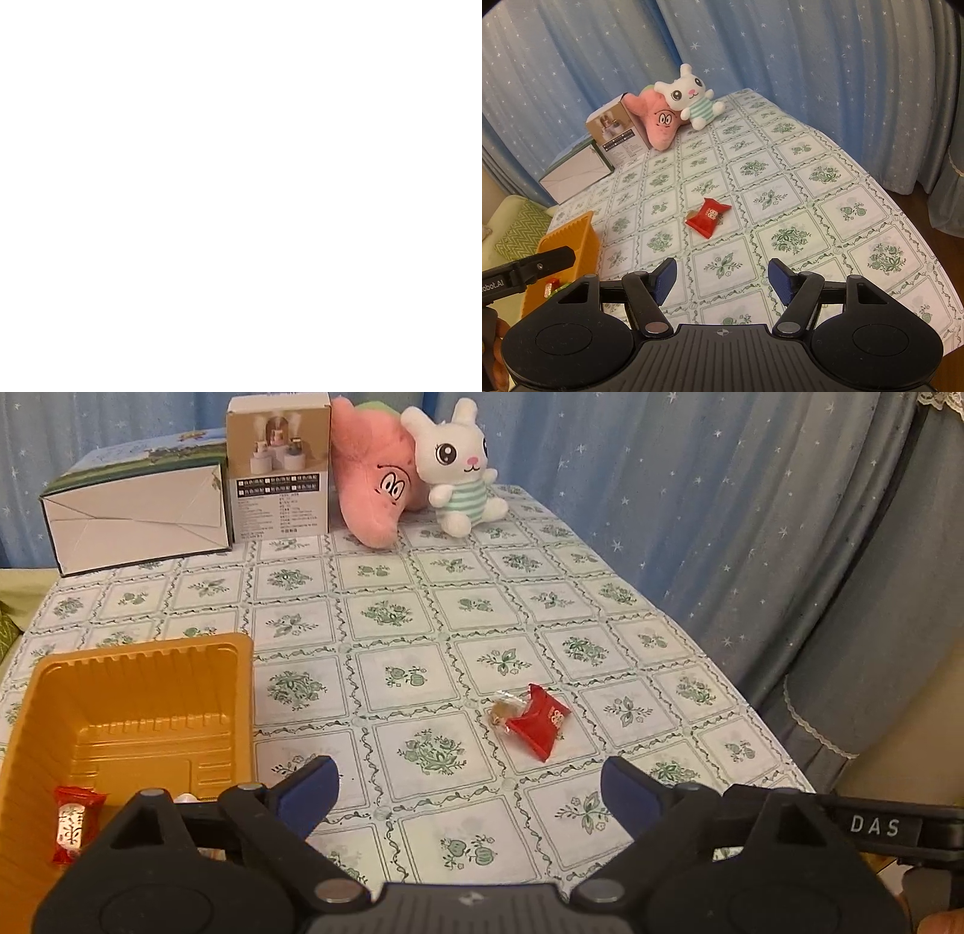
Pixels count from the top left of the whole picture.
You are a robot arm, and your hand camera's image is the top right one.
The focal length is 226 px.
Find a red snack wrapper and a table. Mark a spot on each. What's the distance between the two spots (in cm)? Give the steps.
Red snack wrapper: pixel (708, 216), depth ≈ 35.6 cm
Table: pixel (828, 187), depth ≈ 33.1 cm
Difference across the image ≈ 19.6 cm
Depth difference = 35.6 - 33.1 = 2.5 cm
Distance = √(difference across the image² + depth difference²) = √(19.6² + 2.5²) = 19.8 cm
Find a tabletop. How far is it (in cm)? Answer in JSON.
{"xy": [798, 187], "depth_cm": 35.5}
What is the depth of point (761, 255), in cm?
30.0
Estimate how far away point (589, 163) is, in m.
0.609
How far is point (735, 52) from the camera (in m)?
0.667
